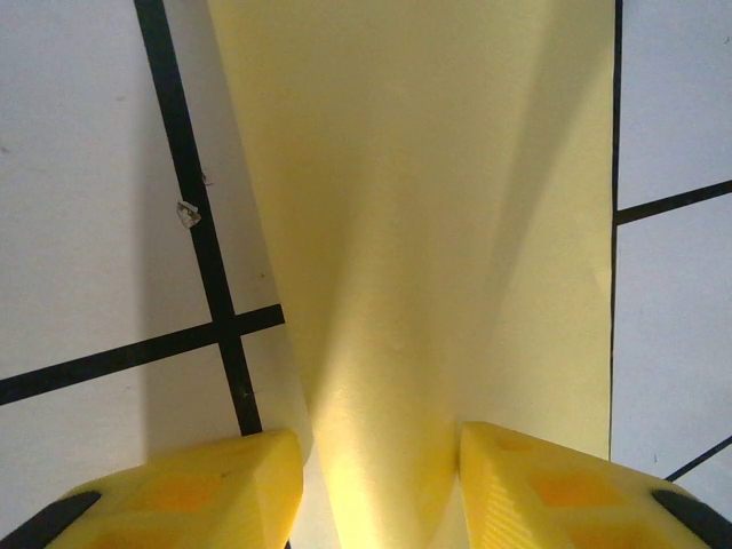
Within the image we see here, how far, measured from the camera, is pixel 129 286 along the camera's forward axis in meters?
0.07

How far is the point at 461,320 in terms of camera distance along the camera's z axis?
0.10m

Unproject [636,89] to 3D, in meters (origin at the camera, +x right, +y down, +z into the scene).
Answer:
(0.068, -0.046, 0.111)

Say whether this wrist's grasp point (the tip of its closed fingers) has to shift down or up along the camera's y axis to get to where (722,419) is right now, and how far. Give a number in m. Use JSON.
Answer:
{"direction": "down", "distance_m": 0.019}

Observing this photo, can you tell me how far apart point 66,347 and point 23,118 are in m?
0.03

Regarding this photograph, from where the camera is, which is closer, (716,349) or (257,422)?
(257,422)

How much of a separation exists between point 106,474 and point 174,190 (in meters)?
0.05

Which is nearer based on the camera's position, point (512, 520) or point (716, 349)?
point (512, 520)

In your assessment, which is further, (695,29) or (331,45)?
(695,29)

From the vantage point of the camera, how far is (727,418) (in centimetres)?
16.8

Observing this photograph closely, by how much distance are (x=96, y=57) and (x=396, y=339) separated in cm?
6.9

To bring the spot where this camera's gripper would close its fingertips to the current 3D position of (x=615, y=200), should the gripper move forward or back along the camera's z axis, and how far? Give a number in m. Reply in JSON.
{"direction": "forward", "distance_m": 0.022}

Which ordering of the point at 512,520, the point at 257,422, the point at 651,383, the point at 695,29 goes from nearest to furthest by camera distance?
the point at 512,520 → the point at 257,422 → the point at 695,29 → the point at 651,383

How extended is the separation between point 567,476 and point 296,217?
0.203 feet

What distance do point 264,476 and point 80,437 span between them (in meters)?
0.03

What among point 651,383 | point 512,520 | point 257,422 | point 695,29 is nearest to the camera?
point 512,520

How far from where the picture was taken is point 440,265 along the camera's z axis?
0.308 ft

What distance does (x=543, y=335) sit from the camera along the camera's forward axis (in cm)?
11.4

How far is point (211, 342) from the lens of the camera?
79mm

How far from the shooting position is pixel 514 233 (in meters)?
0.10

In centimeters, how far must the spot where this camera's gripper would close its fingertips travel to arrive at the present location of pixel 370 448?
0.3

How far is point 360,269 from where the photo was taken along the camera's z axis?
0.09 metres

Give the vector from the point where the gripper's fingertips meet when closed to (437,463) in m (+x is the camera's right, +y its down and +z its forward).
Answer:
(0.016, 0.009, 0.011)

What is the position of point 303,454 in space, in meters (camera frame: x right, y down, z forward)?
(-0.012, 0.036, 0.092)

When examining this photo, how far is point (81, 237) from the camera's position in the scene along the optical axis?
0.07m

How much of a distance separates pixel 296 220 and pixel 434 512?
0.08m

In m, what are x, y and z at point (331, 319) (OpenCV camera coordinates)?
(-0.006, 0.008, 0.086)
